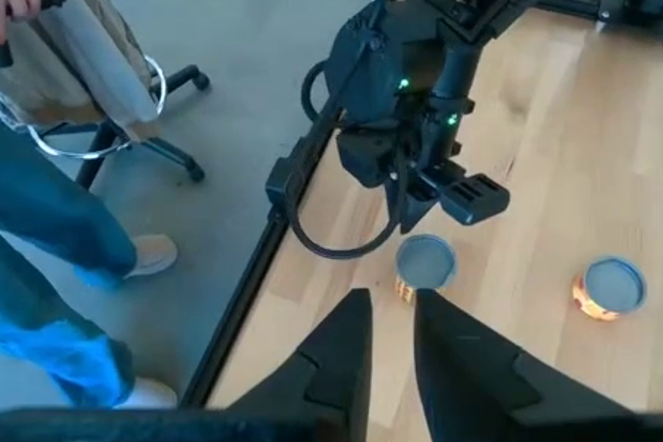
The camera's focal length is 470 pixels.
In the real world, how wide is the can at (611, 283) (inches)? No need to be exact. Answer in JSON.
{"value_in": 3}
